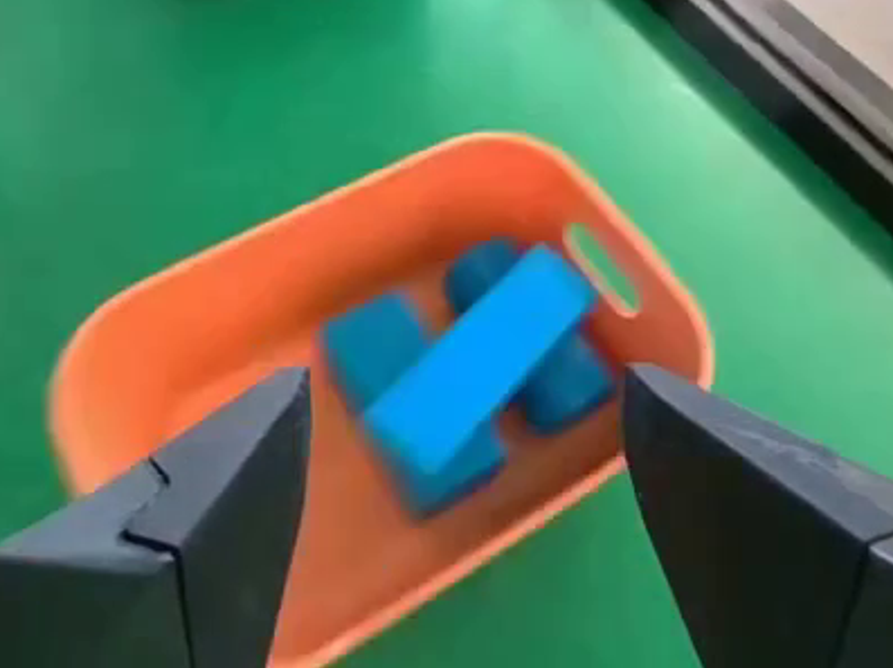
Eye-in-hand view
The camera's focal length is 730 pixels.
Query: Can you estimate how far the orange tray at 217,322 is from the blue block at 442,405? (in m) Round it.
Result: 0.07
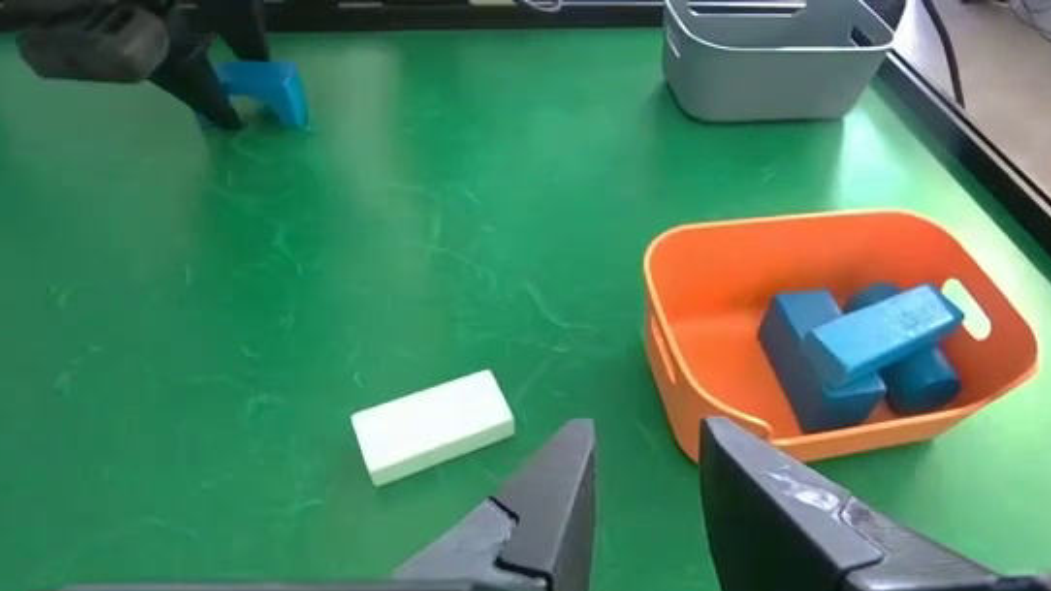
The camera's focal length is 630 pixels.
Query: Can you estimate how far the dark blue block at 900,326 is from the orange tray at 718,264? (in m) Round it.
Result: 0.08
